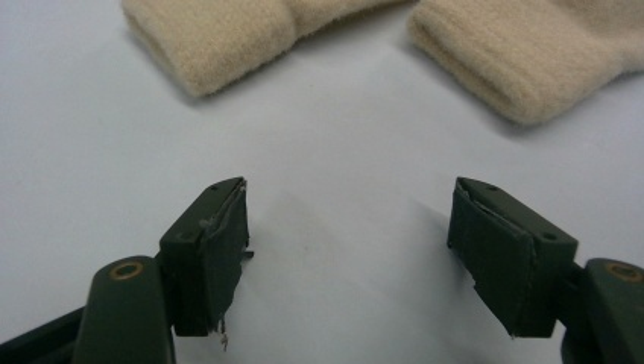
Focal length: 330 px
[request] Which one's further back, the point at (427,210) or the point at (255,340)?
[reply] point at (427,210)
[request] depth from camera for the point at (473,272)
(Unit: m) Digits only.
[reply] 0.083
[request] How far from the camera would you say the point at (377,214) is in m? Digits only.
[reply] 0.117
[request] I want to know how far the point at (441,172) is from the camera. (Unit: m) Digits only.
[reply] 0.126
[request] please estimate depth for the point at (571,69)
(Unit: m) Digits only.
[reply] 0.129
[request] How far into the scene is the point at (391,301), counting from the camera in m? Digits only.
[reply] 0.103
